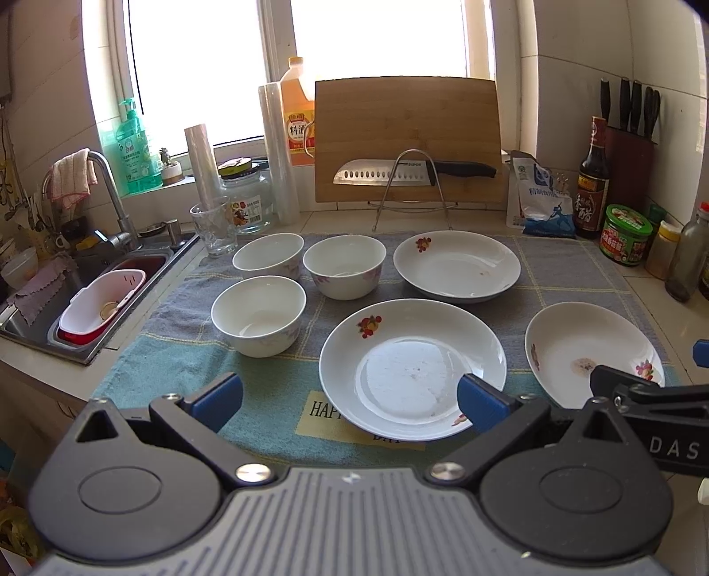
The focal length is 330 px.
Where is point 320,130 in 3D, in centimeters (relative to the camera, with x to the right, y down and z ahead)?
(-5.8, -31.9, 57.4)

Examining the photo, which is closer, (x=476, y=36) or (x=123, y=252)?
(x=476, y=36)

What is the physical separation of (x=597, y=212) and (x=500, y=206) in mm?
220

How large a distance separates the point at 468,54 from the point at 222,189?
65.0cm

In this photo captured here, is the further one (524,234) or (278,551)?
(524,234)

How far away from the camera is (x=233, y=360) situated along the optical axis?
0.364 meters

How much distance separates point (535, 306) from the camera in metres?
0.392

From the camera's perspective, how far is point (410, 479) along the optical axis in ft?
0.192

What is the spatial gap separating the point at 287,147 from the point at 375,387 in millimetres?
504

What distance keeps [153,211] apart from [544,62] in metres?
1.015

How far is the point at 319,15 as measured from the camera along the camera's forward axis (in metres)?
0.563

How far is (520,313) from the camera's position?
38.5 cm

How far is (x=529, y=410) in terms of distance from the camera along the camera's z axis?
0.081 meters

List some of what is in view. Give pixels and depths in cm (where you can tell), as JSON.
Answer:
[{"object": "sink", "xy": [89, 284]}, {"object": "rack", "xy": [408, 177], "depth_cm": 56.4}]

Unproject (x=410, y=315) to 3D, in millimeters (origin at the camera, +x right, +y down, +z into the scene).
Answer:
(69, 21, 373)

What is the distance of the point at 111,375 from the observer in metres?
0.348

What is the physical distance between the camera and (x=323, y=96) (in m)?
0.555
